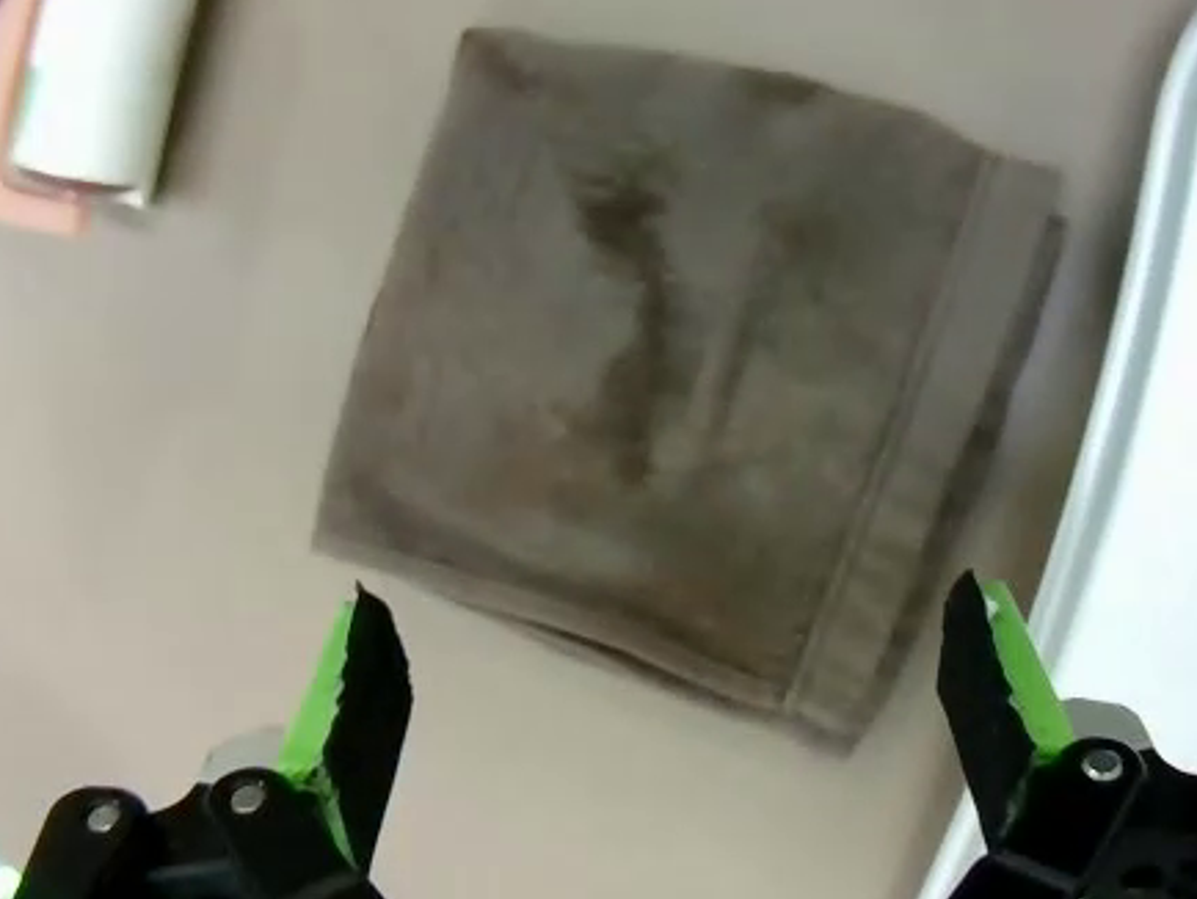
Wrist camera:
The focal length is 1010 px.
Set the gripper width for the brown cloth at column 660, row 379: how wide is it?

16.9 centimeters.

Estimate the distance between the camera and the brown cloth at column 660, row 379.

26.0 centimeters.

